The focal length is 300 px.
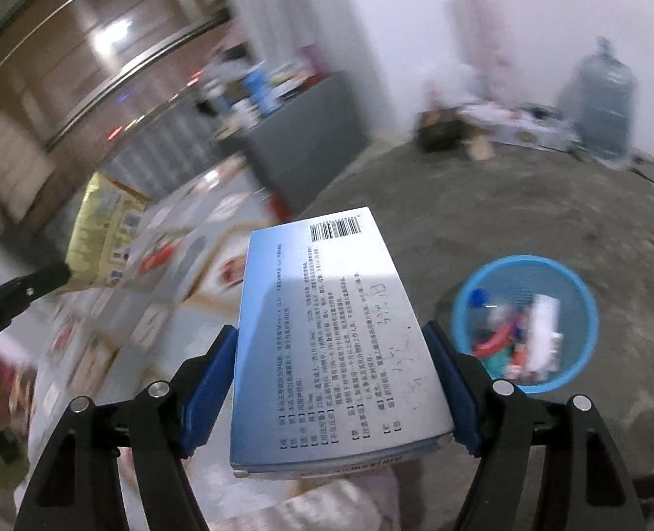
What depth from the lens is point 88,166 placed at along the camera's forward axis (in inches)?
67.70

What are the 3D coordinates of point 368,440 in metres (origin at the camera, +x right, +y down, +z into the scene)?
(0.013, 0.054, 0.081)

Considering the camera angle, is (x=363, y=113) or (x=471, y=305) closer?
(x=471, y=305)

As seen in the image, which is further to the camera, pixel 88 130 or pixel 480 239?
pixel 88 130

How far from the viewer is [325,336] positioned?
4.36 inches

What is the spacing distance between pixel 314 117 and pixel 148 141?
5.346 feet

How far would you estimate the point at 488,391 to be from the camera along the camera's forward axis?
0.235 feet

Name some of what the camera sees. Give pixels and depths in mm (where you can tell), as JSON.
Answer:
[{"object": "grey floor", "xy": [528, 204], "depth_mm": 785}, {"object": "water bottle", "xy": [601, 109]}, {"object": "blue basket", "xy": [525, 324], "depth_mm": 461}]

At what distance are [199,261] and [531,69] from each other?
143.9cm

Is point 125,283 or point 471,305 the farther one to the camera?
point 471,305

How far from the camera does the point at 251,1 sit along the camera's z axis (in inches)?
36.48

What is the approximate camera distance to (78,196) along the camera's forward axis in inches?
69.88

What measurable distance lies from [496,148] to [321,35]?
95.4cm

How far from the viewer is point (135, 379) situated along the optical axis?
0.871 feet

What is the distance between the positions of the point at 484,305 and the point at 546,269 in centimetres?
14.1

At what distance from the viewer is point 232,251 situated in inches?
13.54

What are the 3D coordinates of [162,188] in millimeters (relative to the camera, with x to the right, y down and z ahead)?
(-1353, -624, 2151)

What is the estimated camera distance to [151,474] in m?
0.046
